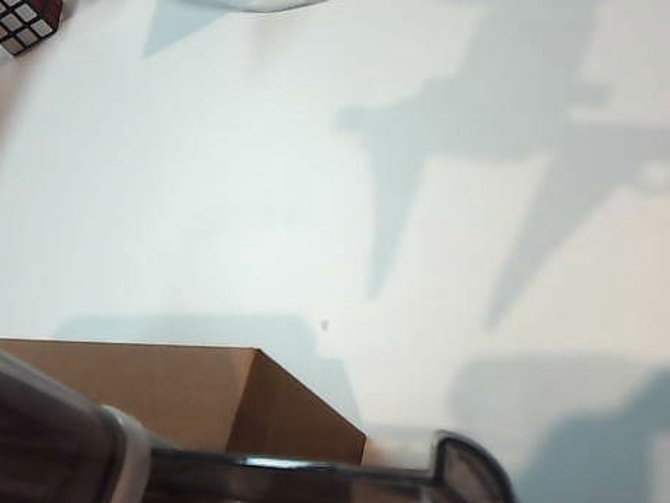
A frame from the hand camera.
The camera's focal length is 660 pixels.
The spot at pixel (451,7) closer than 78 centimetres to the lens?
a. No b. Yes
b
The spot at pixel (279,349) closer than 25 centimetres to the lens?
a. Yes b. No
b
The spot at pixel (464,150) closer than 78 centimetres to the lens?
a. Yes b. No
a
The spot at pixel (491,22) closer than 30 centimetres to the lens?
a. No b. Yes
a
